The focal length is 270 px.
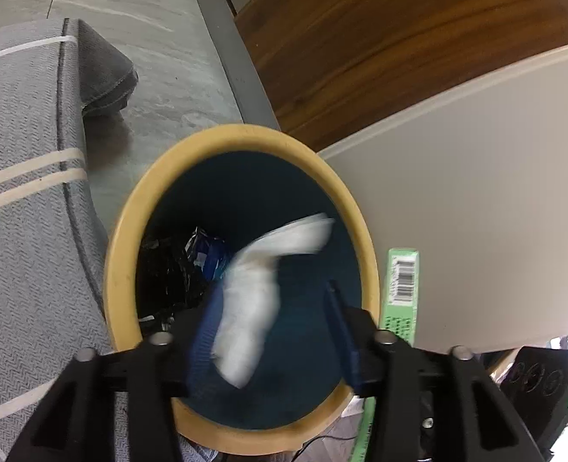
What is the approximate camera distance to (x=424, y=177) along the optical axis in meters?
0.25

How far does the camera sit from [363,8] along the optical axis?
0.30 metres

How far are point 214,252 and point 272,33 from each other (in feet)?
1.44

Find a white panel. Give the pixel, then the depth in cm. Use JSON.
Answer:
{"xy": [494, 201], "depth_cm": 20.3}

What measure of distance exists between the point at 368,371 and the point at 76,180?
0.18m

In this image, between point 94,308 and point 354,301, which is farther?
point 354,301

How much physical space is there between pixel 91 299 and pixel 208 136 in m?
0.13

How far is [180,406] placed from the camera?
11.2 centimetres

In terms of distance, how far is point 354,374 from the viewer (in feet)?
0.23

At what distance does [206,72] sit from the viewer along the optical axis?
0.51m

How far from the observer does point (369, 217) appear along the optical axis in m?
0.30

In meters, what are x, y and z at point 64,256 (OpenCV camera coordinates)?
(-0.125, 0.015, 0.113)

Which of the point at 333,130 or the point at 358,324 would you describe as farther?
the point at 333,130

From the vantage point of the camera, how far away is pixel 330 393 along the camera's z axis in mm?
209

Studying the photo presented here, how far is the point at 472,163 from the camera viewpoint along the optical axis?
209 mm

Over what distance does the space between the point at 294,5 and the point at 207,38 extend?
28.9cm

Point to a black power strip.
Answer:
(545, 386)

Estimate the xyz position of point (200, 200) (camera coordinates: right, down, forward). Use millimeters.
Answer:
(-88, -32, 269)

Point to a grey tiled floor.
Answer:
(141, 7)

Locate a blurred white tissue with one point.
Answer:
(252, 296)

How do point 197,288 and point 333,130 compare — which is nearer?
point 197,288
